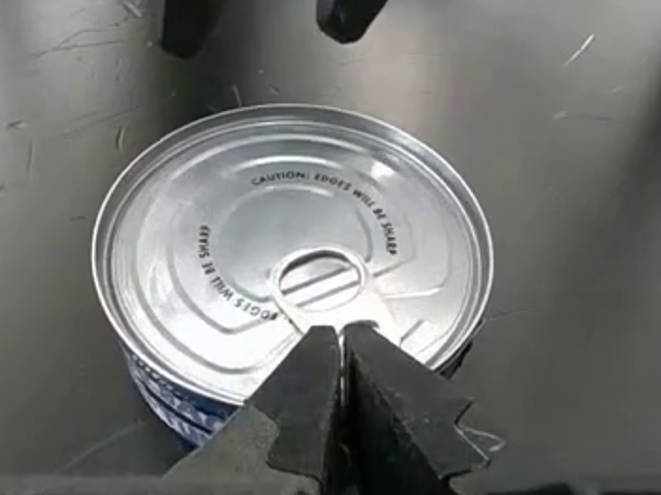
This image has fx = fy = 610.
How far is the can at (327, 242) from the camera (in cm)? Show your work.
True size ≈ 8.1 cm
Edges: (104, 310), (476, 197)
Size in the image = √((476 - 104)² + (310 - 197)²) = 389 px
Depth = focal length × true size / size in the image = 610 × 8.1 / 389 = 12.7 cm
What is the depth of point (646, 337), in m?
0.15
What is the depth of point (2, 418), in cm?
13.7
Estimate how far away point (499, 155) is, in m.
0.20
